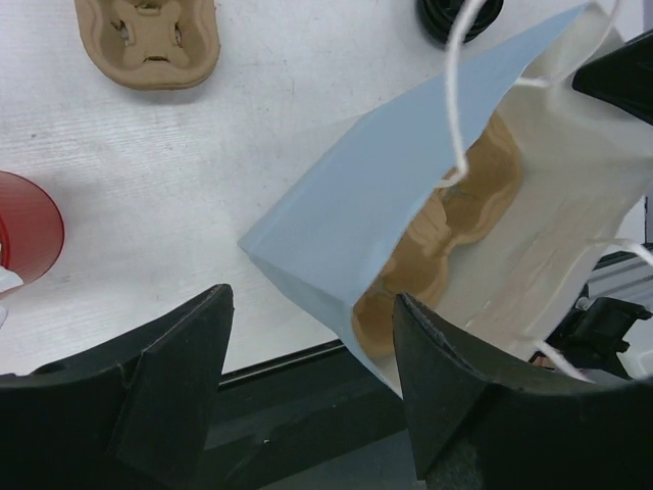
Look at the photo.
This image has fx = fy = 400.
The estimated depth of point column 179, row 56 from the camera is 365 mm.
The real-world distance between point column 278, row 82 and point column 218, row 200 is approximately 138 mm.
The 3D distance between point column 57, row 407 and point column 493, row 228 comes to 325 mm.
